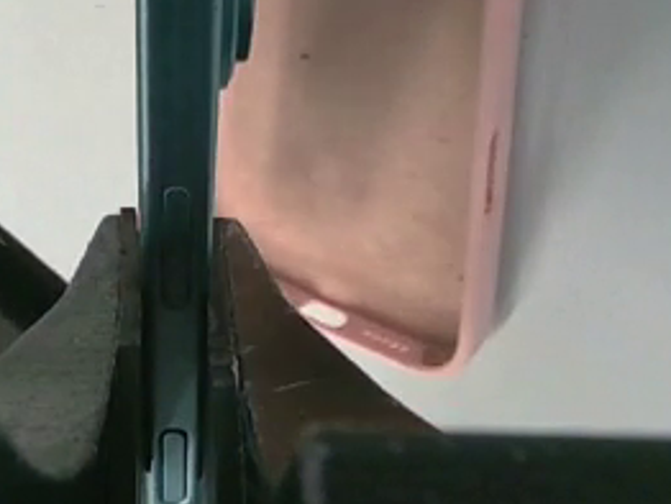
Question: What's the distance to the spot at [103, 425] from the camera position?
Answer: Maybe 7.6 cm.

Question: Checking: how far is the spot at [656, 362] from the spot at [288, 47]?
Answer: My estimate is 9.3 cm.

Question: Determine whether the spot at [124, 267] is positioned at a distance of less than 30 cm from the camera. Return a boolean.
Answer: True

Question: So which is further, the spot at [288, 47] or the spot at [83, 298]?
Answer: The spot at [288, 47] is the farther one.

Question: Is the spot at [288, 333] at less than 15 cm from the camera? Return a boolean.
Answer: True

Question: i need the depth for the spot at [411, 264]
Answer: The camera is 21.7 cm from the spot at [411, 264].

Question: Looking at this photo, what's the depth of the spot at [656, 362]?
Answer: Close to 20.2 cm.

